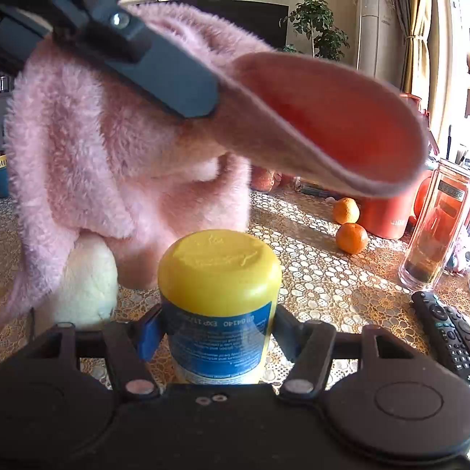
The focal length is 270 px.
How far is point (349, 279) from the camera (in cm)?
31.2
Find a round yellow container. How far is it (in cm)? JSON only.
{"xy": [218, 280], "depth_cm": 9.3}
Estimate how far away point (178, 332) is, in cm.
10.8
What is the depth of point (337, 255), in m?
0.362
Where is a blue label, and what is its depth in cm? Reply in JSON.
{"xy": [210, 346], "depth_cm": 10.4}
